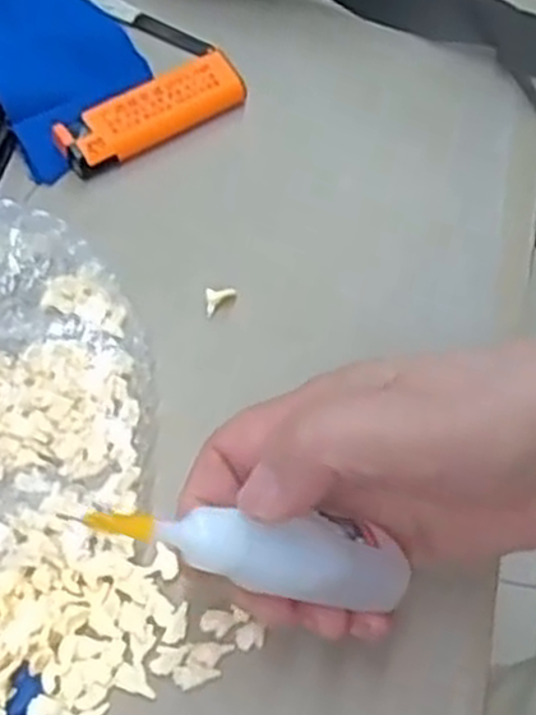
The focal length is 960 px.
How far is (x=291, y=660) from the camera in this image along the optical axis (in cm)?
29.2

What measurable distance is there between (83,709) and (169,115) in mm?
240

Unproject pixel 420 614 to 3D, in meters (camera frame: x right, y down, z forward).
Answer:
(0.048, 0.081, 0.295)

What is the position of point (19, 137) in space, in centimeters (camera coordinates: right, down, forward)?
(-10.1, -9.0, 40.7)

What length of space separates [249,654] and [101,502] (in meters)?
0.07

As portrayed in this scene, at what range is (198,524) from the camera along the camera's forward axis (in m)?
0.25

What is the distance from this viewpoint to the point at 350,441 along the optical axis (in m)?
0.23

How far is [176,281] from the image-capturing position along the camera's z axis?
0.37 m

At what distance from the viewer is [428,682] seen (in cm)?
29.1

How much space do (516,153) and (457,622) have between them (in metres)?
0.21

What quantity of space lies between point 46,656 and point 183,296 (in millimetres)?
141

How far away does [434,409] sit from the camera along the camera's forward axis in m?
0.23

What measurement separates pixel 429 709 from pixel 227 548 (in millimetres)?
94

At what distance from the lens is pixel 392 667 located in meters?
0.29

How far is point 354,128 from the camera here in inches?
16.63

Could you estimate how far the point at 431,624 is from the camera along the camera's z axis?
0.968 ft

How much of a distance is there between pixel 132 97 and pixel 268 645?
0.763ft

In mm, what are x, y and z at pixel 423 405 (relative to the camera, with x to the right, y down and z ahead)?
(38, 12, 236)
